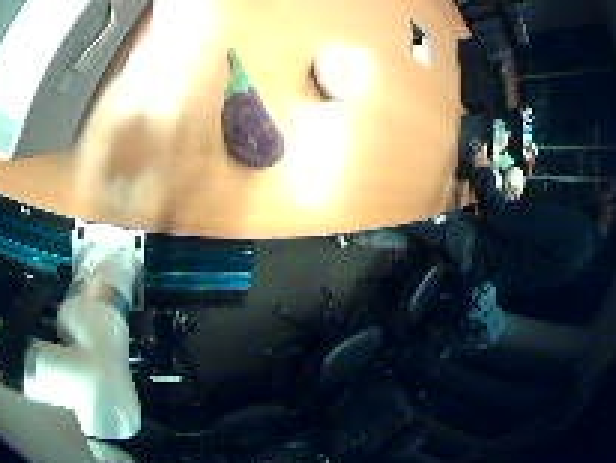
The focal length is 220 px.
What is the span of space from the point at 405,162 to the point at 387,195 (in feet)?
0.450

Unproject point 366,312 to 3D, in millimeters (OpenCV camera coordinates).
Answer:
(592, 851, 2374)

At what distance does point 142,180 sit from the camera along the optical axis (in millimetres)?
297

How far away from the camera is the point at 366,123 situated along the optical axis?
54.1 cm

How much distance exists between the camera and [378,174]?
0.630 m

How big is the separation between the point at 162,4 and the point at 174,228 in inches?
15.85

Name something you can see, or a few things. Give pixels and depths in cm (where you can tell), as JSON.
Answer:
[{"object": "grey fabric container", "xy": [43, 22]}, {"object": "purple toy eggplant", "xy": [252, 120], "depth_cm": 29.2}, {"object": "small white round toy", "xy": [342, 70], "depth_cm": 37.6}]

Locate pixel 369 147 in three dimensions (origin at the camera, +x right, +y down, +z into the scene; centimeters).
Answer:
(17.3, -21.5, 57.4)

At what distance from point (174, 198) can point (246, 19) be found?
14.48 inches

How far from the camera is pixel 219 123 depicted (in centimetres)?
33.3

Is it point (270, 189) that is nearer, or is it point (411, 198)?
point (270, 189)

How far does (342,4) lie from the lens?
370 millimetres

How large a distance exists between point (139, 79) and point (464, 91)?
1.377 meters

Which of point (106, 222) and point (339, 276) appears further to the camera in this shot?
point (339, 276)

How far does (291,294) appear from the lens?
1.639m

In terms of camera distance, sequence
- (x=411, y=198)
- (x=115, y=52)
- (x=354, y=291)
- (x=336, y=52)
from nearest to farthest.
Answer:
1. (x=115, y=52)
2. (x=336, y=52)
3. (x=411, y=198)
4. (x=354, y=291)

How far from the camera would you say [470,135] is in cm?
93.9

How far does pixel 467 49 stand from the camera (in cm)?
79.1
